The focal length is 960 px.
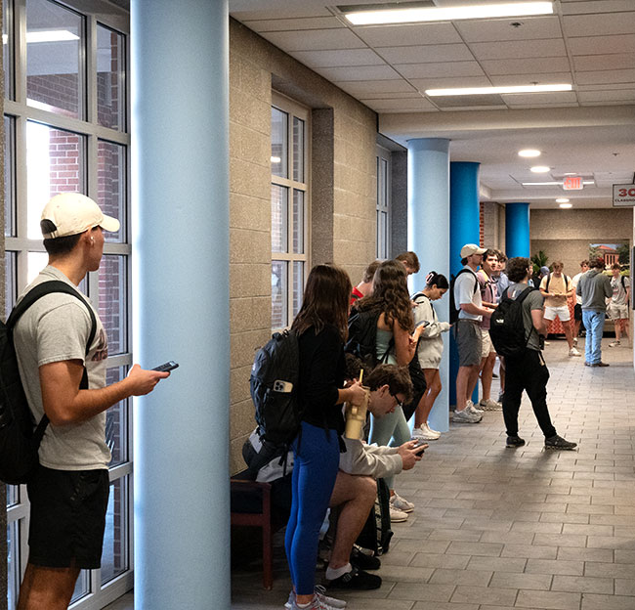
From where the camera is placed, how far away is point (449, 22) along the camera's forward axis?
5.63 metres

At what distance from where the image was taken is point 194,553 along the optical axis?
387 centimetres

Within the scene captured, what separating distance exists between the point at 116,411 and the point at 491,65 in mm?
3874

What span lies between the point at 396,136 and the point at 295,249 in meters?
2.50

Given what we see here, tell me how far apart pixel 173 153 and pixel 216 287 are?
561 millimetres

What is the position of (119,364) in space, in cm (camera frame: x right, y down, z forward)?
(-93, 28, 454)

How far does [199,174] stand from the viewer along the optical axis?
3834mm

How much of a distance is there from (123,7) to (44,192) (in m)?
1.11

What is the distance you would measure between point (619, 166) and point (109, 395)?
38.0ft

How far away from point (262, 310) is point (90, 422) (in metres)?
3.24

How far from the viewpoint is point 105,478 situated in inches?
108

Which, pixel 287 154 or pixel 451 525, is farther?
pixel 287 154

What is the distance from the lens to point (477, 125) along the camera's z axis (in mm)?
9062

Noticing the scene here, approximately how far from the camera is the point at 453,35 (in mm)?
5961

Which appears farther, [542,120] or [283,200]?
[542,120]

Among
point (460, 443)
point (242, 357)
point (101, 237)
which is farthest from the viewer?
point (460, 443)

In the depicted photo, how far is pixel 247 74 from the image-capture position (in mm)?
5680

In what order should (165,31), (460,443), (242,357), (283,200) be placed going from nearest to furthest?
(165,31) < (242,357) < (283,200) < (460,443)

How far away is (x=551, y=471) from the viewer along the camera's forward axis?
7.32 metres

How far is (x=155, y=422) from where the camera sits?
384cm

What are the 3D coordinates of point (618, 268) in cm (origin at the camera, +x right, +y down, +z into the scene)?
(630, -77, 2011)

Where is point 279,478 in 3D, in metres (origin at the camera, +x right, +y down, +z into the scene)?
(-0.18, 0.84, 4.64)

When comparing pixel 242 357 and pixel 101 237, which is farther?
pixel 242 357
